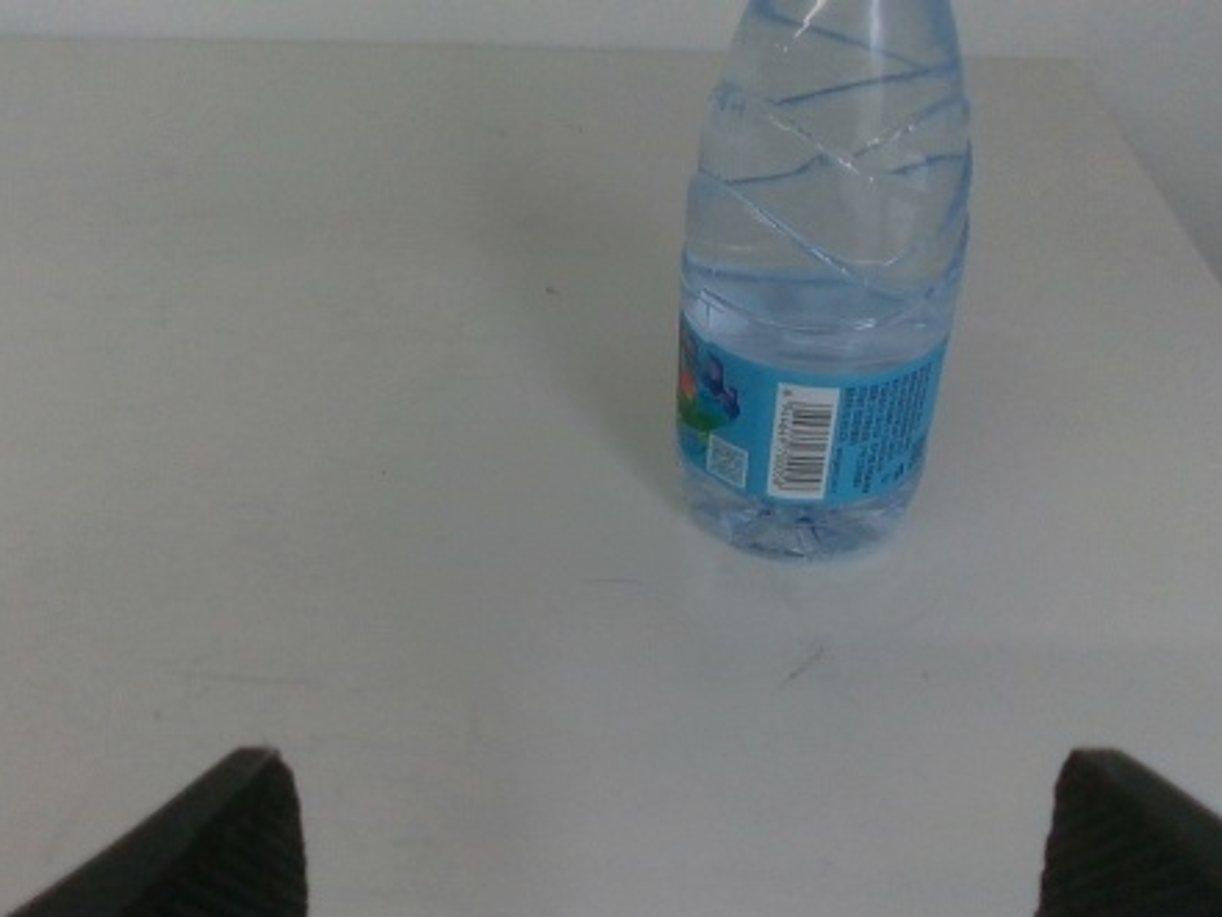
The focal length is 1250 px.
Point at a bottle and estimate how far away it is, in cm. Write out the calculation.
Position in the image: (832, 178)
Endpoints: (682, 269), (958, 284)
Apparent size = √((958 − 682)² + (284 − 269)²) = 276 px
True size ≈ 6.0 cm
Distance from the camera = focal length × true size ÷ apparent size = 1250 × 6.0 ÷ 276 = 27.2 cm
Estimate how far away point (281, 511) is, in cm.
33.1
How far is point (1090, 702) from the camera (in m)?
0.28
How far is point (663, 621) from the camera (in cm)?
30.2
